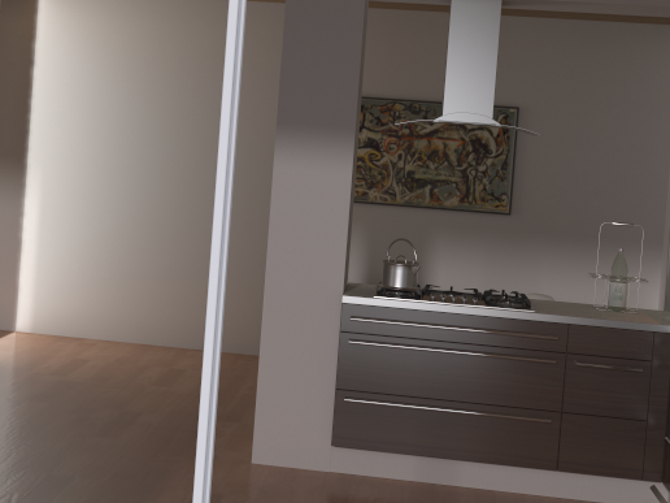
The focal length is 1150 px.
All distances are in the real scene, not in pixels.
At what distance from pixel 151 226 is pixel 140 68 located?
4.04ft

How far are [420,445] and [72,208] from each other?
4.16 m

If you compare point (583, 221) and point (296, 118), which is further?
point (583, 221)

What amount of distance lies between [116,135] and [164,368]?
6.32 ft

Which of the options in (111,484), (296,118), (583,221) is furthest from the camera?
(583,221)

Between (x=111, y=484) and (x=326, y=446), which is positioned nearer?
(x=111, y=484)

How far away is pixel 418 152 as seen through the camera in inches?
341

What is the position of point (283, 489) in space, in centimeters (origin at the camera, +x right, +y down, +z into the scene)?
(-25, 112, 557)

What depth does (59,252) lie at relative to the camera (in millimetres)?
8936

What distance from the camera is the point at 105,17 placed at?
8.75m

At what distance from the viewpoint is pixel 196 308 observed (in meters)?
8.90

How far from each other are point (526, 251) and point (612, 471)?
3.13 m

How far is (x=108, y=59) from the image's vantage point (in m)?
8.78

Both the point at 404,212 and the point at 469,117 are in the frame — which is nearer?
the point at 469,117

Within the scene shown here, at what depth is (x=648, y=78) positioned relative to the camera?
28.0 ft

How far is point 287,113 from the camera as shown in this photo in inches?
228

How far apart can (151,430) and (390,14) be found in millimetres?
3823

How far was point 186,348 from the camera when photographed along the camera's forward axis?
8911 millimetres

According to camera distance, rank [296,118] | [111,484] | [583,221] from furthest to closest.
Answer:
[583,221], [296,118], [111,484]

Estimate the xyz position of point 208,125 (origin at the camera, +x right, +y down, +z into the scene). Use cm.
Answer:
(-97, -97, 877)

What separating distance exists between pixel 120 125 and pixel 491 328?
4141 millimetres

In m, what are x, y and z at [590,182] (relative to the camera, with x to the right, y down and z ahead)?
(1.87, -0.51, 8.62)

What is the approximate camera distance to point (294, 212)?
19.1 feet
